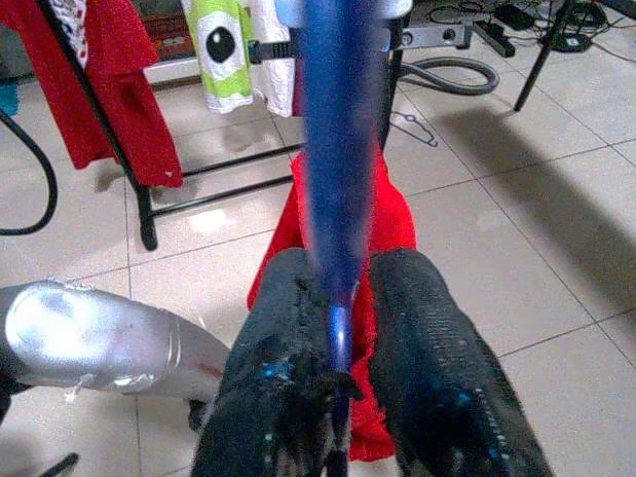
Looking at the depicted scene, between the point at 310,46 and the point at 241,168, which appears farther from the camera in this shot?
the point at 241,168

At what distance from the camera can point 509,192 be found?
124.5cm

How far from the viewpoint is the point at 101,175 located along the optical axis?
1.380 meters

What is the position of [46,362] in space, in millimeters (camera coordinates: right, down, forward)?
(-218, 99, 329)

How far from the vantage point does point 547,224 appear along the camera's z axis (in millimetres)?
1162

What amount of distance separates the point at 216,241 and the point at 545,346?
2.933ft

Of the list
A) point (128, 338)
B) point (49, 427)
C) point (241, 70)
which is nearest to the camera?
point (128, 338)

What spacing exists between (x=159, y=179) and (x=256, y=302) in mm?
1196

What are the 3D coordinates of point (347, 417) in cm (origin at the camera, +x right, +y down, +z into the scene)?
(0.5, 3.2, 7.4)

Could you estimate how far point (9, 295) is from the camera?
1.070 feet

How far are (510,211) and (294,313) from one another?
4.170 ft

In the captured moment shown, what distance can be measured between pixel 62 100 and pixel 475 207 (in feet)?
3.791

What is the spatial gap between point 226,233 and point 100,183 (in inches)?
20.03

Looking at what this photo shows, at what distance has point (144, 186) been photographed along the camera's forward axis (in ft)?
3.979

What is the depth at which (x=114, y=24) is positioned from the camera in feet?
2.704

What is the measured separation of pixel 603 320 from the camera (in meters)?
0.979

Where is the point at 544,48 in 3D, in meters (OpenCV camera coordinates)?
(0.737, -0.618, 1.319)

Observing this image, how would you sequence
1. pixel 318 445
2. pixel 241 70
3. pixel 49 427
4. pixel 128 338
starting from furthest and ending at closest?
pixel 241 70
pixel 49 427
pixel 128 338
pixel 318 445

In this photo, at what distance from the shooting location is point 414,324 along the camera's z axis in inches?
2.54

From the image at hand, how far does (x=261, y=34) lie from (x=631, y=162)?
1213 millimetres

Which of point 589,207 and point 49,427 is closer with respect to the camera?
point 49,427

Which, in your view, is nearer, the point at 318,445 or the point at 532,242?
the point at 318,445

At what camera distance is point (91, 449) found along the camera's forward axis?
819 mm
